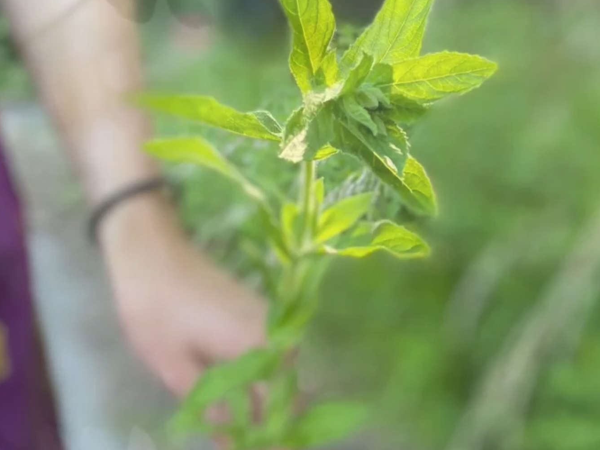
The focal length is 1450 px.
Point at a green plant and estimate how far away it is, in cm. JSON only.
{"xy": [313, 222], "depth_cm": 79.5}
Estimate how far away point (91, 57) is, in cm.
96.6
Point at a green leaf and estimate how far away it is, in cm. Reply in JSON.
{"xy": [306, 12], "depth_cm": 69.0}
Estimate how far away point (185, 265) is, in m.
0.96
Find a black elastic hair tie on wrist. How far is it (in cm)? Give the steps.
Pixel: (122, 198)
Endpoints: (88, 222), (164, 178)
Size in pixels = √((164 - 88)² + (222 - 178)²) = 88 px
Real size ≈ 5.9 cm
Depth = focal length · real size / size in pixels = 1450 · 5.9 / 88 = 97.2 cm
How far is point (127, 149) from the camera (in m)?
0.96
